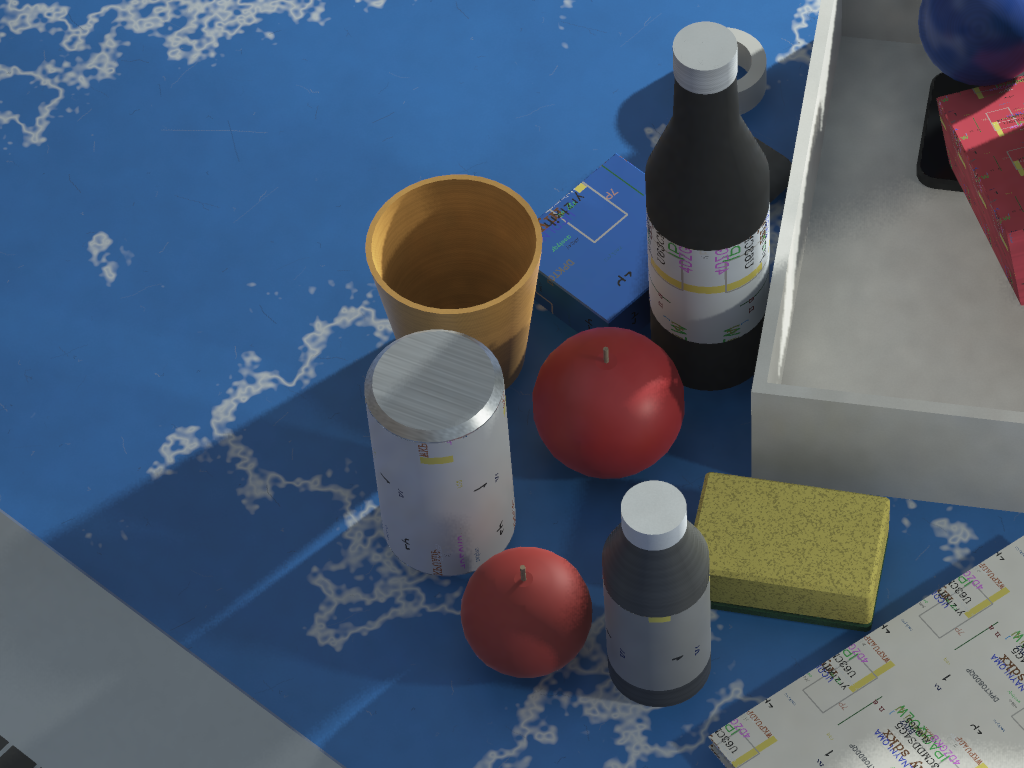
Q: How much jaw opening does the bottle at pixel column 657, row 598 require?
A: 0.05 m
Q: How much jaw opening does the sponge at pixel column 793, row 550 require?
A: 0.09 m
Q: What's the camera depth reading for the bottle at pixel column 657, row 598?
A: 1.82 m
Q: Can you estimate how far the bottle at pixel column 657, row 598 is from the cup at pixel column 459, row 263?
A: 0.27 m
